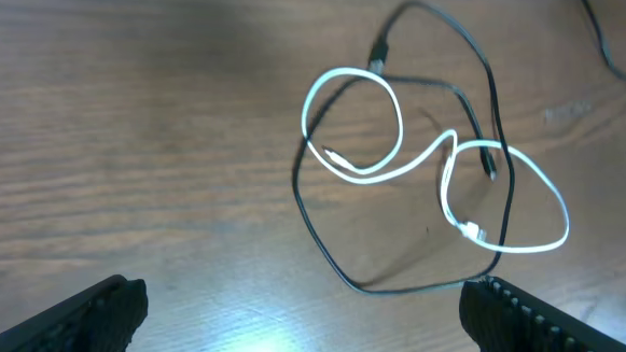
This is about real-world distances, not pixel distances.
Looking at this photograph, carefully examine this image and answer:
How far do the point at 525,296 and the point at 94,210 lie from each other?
0.286 m

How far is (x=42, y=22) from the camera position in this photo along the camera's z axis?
10.52 inches

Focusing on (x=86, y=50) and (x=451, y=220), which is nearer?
(x=86, y=50)

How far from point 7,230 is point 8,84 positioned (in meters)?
0.110

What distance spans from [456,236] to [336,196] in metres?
0.136

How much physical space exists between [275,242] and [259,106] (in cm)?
12.2

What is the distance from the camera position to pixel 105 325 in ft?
0.246

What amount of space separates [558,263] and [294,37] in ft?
1.245

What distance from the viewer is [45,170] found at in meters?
0.258

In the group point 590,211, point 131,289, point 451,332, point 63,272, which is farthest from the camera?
point 590,211

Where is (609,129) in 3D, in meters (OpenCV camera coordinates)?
(0.373, -0.058, 0.443)

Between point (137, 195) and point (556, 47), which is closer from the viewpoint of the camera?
point (137, 195)

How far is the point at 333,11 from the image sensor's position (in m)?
0.344

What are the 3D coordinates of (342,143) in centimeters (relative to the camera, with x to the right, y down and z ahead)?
(2.7, -3.1, 33.3)

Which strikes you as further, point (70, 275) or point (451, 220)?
point (451, 220)

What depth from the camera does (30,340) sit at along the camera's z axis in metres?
0.060

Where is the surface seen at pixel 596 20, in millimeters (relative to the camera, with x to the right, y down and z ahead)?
(368, -202, 456)

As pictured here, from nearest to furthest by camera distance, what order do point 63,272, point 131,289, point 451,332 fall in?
point 131,289
point 63,272
point 451,332

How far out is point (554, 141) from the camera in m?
0.413

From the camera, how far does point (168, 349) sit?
0.272 m

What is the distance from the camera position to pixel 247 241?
29.8cm

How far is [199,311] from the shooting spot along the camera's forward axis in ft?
0.923

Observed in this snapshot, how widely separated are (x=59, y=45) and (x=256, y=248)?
0.226 metres
